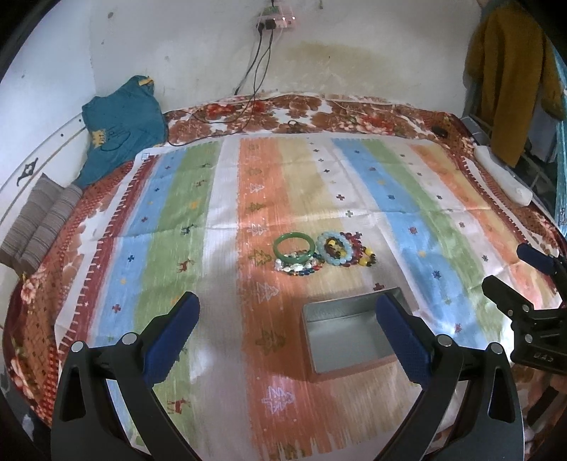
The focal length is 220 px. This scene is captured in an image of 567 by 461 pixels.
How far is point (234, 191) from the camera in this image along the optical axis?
493 mm

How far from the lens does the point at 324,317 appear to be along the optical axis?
0.946 ft

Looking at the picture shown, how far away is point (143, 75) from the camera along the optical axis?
26.41 inches

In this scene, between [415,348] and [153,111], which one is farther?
[153,111]

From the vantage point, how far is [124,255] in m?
0.36

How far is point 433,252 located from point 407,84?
98.6 centimetres

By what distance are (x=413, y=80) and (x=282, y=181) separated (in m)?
1.00

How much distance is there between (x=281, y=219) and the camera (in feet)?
1.44

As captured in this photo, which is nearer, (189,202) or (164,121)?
(189,202)

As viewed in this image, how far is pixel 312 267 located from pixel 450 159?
2.644 ft

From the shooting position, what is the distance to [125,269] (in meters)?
0.34

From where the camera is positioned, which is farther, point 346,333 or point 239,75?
point 239,75

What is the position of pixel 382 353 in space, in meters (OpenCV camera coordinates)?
(0.137, 0.171, 0.259)

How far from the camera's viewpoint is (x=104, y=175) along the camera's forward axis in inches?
22.13

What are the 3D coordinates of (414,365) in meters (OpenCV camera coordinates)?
(0.050, 0.051, 0.063)

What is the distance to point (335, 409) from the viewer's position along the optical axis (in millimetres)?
206

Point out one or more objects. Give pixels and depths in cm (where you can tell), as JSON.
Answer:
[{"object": "floral bed cover", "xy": [301, 113], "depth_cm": 80.7}, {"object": "green bangle", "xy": [293, 244]}, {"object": "hanging mustard garment", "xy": [510, 78]}, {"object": "pale blue bead bracelet", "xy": [335, 248]}, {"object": "empty grey metal tin", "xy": [349, 331], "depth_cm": 28.4}, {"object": "teal garment", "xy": [120, 128], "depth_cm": 61.8}]

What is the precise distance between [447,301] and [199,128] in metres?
0.94
